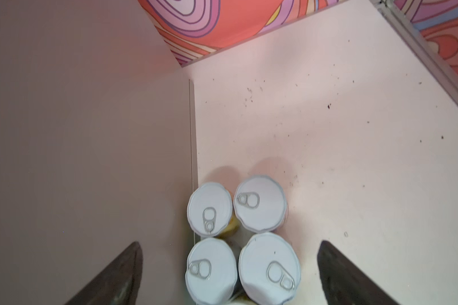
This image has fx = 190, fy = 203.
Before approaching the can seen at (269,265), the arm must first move 5.5 cm to the right and 14.6 cm down.
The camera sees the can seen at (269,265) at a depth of 23.7 cm.
